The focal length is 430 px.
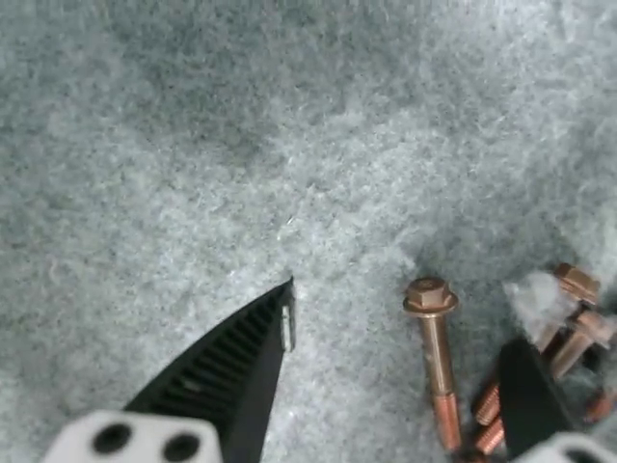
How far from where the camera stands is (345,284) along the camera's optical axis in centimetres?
16.8

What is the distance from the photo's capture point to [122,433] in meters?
0.073

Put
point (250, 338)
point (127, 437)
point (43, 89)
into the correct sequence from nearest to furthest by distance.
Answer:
1. point (127, 437)
2. point (250, 338)
3. point (43, 89)

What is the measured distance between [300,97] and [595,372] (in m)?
0.169

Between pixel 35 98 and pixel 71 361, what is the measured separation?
0.093 m

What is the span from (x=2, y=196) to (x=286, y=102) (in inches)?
4.08

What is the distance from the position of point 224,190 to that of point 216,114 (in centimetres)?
2.7

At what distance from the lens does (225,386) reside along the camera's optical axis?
0.092m

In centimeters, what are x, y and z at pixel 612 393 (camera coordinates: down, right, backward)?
(7.0, 13.3, -18.9)

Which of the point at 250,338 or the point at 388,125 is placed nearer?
the point at 250,338

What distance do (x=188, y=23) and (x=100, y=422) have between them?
12.7 cm

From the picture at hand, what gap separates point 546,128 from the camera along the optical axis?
166 mm

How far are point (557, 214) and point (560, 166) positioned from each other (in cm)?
1.9

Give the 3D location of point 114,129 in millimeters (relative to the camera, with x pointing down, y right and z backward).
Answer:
(-35, -67, -151)

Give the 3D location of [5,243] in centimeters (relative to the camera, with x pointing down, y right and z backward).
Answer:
(0.4, -10.6, -15.2)

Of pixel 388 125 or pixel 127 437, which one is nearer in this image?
pixel 127 437

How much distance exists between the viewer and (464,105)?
0.162 metres

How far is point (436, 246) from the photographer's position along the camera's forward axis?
0.170 meters

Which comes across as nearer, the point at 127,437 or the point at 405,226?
the point at 127,437

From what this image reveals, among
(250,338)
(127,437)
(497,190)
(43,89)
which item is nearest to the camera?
(127,437)

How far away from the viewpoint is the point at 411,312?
16.2 centimetres

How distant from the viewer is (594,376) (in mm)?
187

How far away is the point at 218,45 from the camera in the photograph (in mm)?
151
